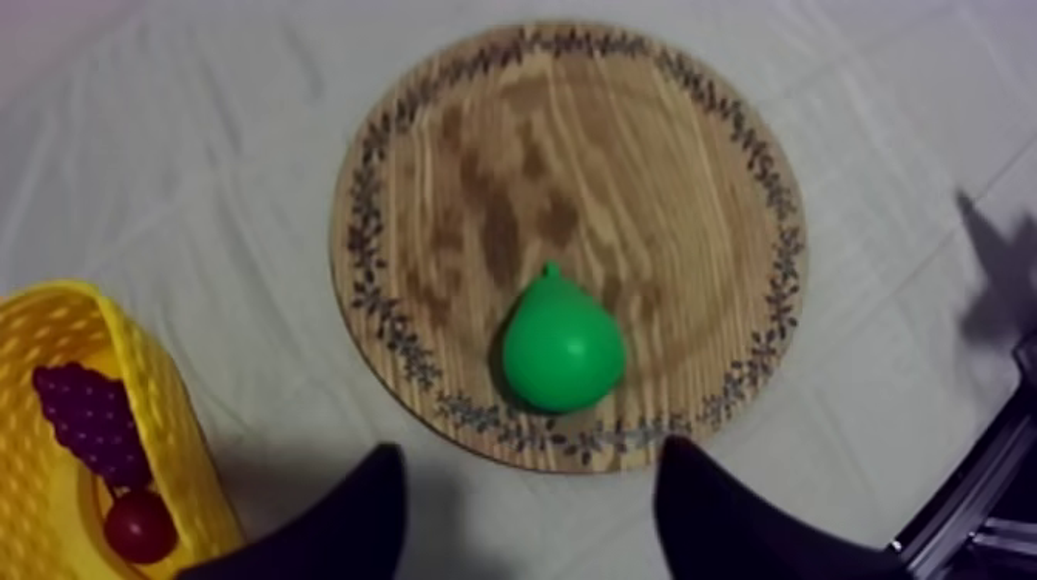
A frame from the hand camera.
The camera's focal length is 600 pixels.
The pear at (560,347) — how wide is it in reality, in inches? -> Looks like 2.9 in.
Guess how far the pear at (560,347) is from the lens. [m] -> Estimated at 0.326 m.
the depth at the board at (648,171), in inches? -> About 15.8 in.
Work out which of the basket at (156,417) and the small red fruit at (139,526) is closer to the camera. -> The basket.
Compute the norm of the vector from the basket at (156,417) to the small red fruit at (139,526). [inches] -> Looks like 4.5 in.
